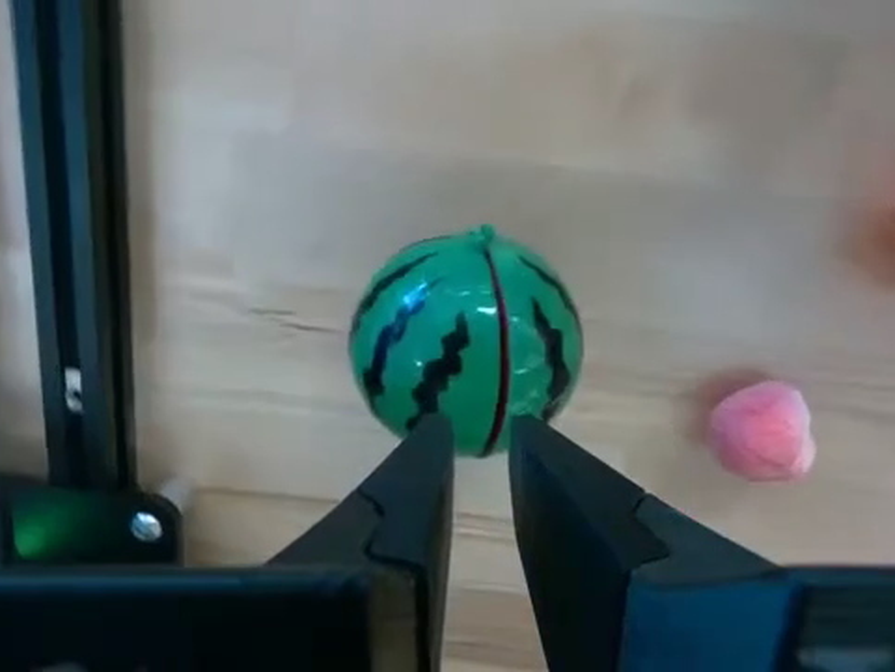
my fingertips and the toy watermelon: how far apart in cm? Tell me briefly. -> Roughly 3.4 centimetres.
